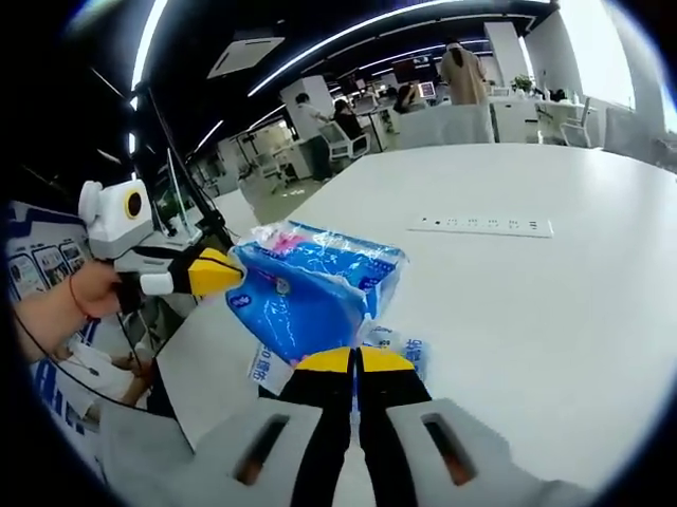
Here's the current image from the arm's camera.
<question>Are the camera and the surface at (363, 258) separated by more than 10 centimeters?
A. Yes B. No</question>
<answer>A</answer>
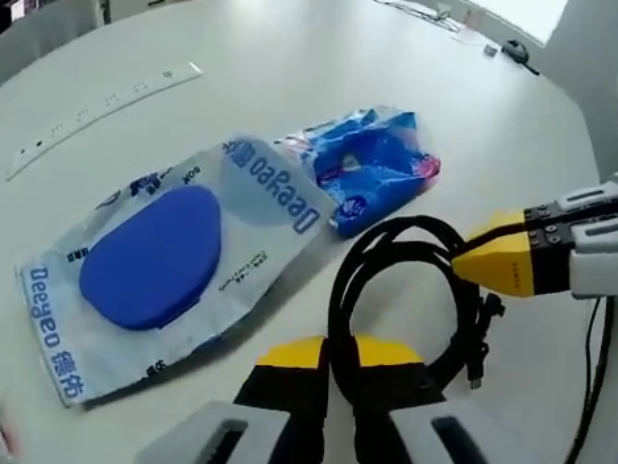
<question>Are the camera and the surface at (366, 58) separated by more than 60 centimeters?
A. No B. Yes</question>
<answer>A</answer>
